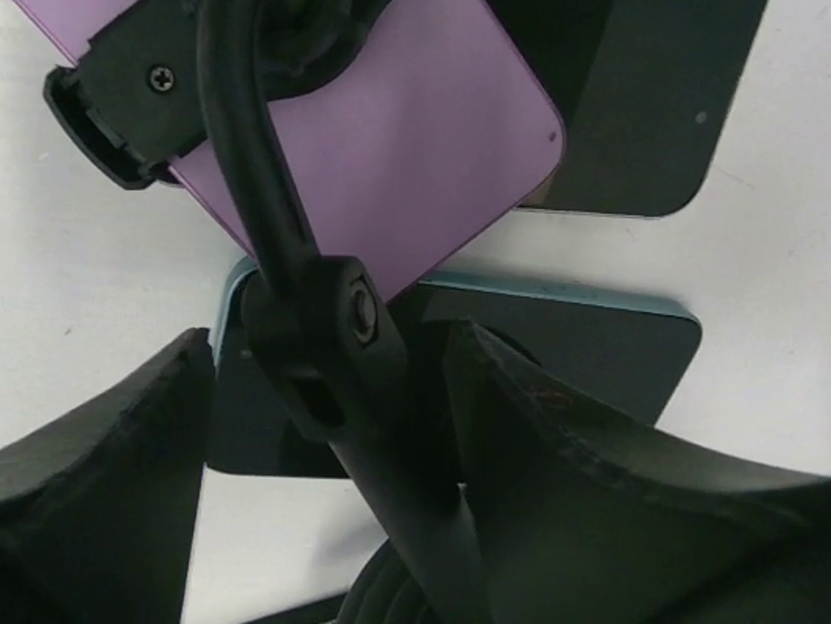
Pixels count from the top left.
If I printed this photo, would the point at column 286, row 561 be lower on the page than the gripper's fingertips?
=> Yes
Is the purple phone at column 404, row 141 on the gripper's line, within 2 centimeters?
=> No
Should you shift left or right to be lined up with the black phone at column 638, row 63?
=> Right
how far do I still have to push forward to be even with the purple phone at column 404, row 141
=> 30 millimeters
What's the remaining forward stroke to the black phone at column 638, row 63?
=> 60 millimeters
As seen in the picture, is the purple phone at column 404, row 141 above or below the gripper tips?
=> Above
